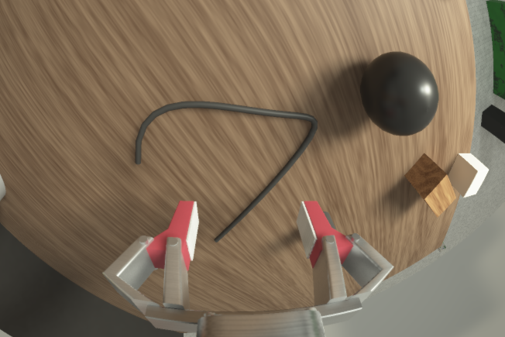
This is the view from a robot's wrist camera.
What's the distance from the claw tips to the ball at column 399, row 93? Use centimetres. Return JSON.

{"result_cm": 11.5}

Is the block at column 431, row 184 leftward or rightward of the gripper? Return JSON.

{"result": "right"}

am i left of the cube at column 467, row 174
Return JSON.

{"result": true}

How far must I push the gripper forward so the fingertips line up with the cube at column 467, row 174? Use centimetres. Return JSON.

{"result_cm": 3.7}

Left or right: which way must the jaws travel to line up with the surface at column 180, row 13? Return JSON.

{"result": "left"}

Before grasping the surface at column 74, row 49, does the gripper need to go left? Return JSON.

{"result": true}

